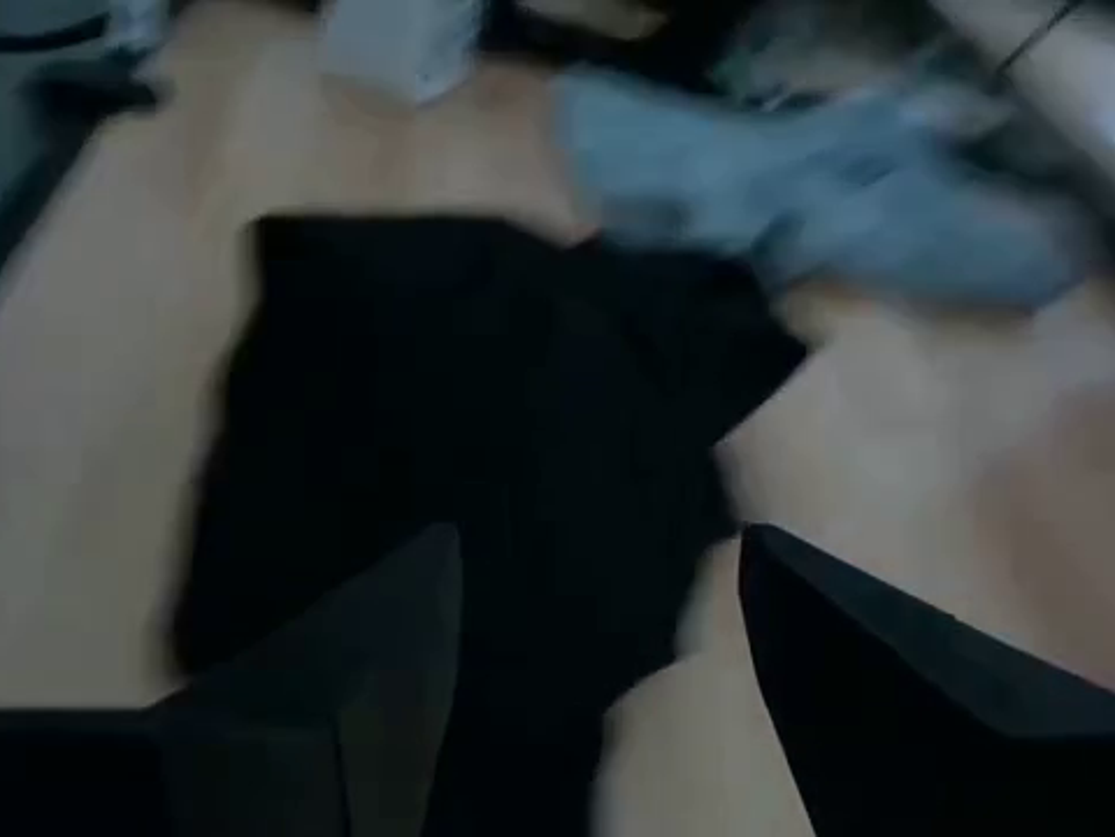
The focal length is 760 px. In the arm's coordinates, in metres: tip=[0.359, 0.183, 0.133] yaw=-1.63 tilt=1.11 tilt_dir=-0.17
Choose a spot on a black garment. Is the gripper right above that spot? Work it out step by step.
Black garment: at (493, 382)
Where the gripper would land: (450, 821)
Error right in the picture ≈ 0.003 m
Error up in the picture ≈ 0.168 m
Picture right, in the arm's axes = (cos(yaw), sin(yaw)) = (cos(-1.63), sin(-1.63)) = (-0.059, -0.998)
Picture up, in the arm's axes = (-sin(yaw), cos(yaw)) = (0.998, -0.059)
Move = error right × picture right + error up × picture up = 0.003 × (-0.059, -0.998) + 0.168 × (0.998, -0.059) = (0.167, -0.013) m
New position = tip + move = (0.359, 0.183) + (0.167, -0.013) = (0.526, 0.170) m
Length of the move = √(0.167² + (-0.013)²) = 0.168 m
Lined up (within 0.02 m)? 0.168 ≥ 0.02, so no
